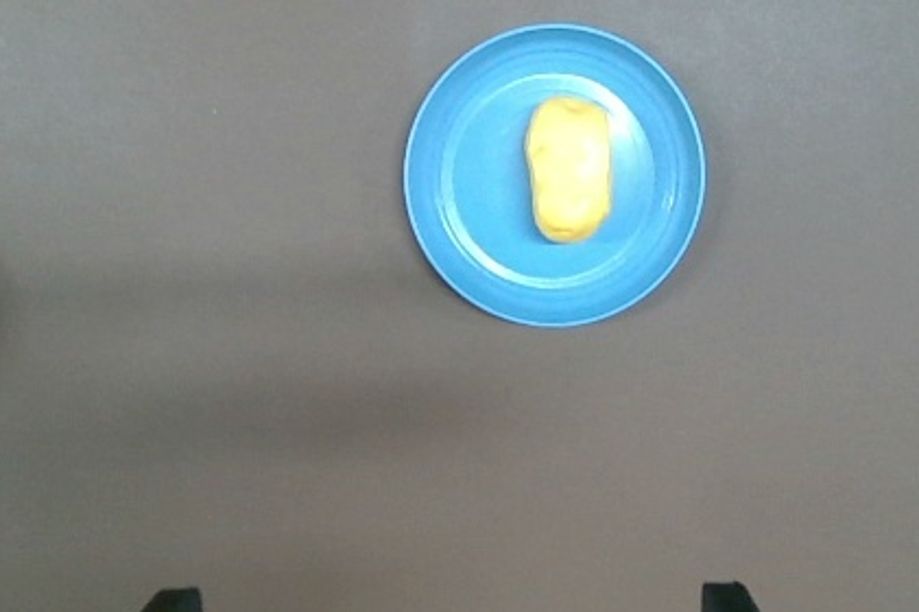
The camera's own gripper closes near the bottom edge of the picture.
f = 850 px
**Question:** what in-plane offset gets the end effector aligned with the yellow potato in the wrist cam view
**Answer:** right: 0.053 m, up: 0.115 m

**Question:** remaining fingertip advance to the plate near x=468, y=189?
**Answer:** roughly 0.423 m

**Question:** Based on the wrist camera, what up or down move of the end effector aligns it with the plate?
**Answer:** up: 0.081 m

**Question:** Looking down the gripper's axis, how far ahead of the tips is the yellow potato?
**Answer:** roughly 0.383 m

